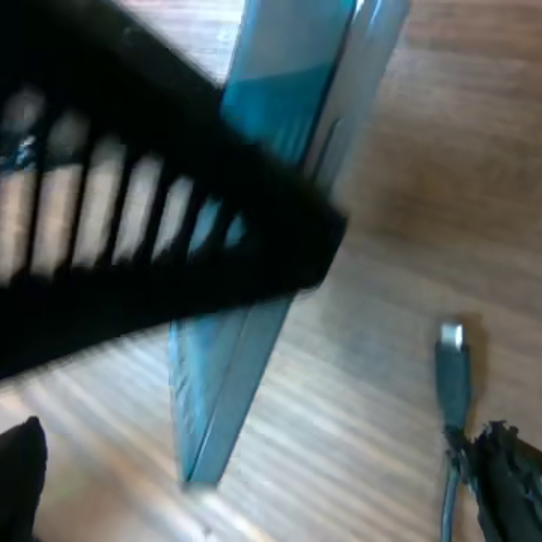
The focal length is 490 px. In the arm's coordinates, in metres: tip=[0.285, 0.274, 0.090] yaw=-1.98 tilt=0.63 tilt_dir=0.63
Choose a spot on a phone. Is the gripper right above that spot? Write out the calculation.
Phone: pixel (258, 322)
Spot straight below the gripper: (407, 335)
Error right in the image ≈ -0.003 m
Error up in the image ≈ 0.024 m
Image right, in the arm's axes = (cos(yaw), sin(yaw)) = (cos(-1.98), sin(-1.98)) = (-0.398, -0.917)
Image up, in the arm's axes = (-sin(yaw), cos(yaw)) = (0.917, -0.398)
Move = error right × image right + error up × image up = -0.003 × (-0.398, -0.917) + 0.024 × (0.917, -0.398) = (0.023, -0.007) m
Goal = tip + move = (0.285, 0.274) + (0.023, -0.007) = (0.308, 0.267) m
Distance to move = √(0.023² + (-0.007)²) = 0.024 m
Lined up (within 0.02 m)? 0.024 ≥ 0.02, so no
